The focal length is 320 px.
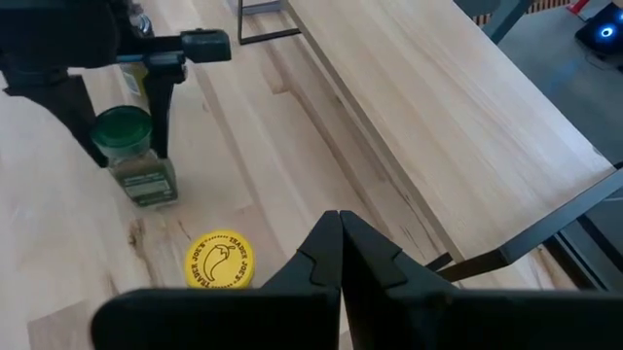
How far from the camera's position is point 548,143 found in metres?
0.28

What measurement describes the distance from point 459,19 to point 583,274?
0.34 m

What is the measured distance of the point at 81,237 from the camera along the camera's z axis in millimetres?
311

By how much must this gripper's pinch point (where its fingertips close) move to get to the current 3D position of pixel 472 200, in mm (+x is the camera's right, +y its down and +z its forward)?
(112, 3, 129)

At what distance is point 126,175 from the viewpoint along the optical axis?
26.9 centimetres

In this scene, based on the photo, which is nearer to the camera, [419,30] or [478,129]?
[478,129]

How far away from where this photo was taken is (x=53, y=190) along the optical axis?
12.89 inches

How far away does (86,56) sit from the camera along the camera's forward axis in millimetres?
182

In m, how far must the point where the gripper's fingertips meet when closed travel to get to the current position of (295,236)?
0.25

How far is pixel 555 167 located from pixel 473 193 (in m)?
0.10

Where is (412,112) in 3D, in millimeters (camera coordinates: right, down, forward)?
(87, -51, 269)

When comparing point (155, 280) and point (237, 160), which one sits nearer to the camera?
point (155, 280)

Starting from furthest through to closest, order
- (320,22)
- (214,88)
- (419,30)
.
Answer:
1. (214,88)
2. (419,30)
3. (320,22)

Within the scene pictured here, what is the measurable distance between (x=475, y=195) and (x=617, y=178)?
0.11 m

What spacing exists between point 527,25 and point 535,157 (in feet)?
8.44

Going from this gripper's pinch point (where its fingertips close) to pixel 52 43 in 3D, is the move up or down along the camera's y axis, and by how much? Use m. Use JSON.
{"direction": "up", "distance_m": 0.089}

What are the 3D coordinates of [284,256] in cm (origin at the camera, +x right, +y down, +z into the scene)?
(-2.7, 9.0, 34.1)

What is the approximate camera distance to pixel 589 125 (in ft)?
5.96

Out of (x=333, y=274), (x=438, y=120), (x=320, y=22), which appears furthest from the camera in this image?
(x=320, y=22)

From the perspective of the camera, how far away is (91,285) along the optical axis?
29.4 cm

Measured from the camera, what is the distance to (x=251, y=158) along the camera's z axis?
0.39m

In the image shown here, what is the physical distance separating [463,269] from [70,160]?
401 millimetres

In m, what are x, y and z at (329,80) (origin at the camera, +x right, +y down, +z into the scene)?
(0.029, -0.140, 0.480)

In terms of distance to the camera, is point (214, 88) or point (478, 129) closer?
point (478, 129)

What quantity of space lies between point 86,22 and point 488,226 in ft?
0.93

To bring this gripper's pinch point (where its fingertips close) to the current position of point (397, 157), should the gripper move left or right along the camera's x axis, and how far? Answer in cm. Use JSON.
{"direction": "right", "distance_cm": 5.7}

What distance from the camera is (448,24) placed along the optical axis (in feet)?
1.12
